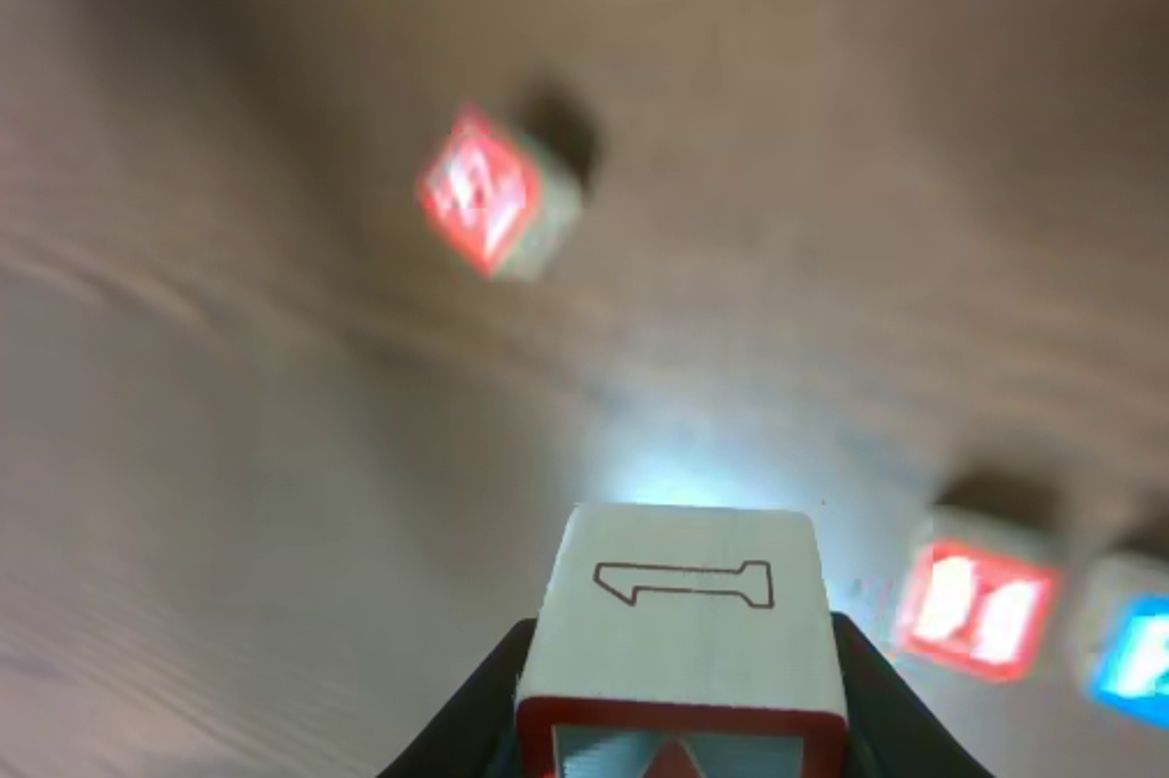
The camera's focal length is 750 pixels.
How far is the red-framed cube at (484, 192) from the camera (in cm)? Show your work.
True span: about 4.2 cm
Edge pixels: (434, 159), (559, 242)
Span in the image = sqrt((559 - 434)^2 + (242 - 159)^2) = 150 px
Distance from the camera = focal length * true span / span in the image = 750 * 4.2 / 150 = 21.0 cm
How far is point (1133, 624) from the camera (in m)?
0.172
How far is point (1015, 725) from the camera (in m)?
0.215
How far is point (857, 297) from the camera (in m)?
0.212
